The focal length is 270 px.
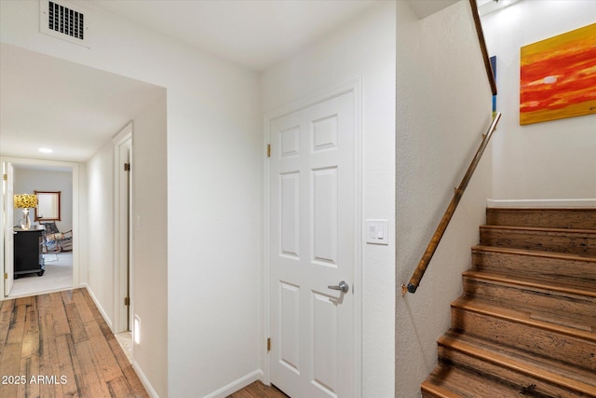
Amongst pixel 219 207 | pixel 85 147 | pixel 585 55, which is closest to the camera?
pixel 219 207

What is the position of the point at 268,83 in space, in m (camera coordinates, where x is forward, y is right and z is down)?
(2.19, -0.23, -0.92)

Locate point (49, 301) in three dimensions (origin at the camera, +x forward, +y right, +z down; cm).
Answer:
(399, -361, 149)

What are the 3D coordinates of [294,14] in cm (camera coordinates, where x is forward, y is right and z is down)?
(158, -2, -106)

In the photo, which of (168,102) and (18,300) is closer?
(168,102)

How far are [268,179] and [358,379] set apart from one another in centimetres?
145

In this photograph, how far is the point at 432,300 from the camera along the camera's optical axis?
5.67 ft

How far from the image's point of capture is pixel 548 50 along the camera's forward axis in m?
2.84

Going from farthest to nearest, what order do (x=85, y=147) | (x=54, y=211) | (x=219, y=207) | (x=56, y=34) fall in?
(x=54, y=211) > (x=85, y=147) > (x=219, y=207) > (x=56, y=34)

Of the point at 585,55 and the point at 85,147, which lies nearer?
the point at 585,55

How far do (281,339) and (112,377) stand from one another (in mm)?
1463

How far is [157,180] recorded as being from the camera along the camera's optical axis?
6.28 ft

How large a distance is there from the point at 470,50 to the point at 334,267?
2199mm

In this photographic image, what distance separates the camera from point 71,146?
11.5ft

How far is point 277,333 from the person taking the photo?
2088 millimetres

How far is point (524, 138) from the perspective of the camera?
3021 millimetres

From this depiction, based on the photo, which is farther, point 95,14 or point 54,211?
point 54,211

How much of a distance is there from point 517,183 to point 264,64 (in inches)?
118

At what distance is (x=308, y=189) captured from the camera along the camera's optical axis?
6.12 feet

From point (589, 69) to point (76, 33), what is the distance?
165 inches

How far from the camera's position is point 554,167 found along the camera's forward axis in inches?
112

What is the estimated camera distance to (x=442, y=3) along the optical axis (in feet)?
4.79

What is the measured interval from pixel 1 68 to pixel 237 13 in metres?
1.34
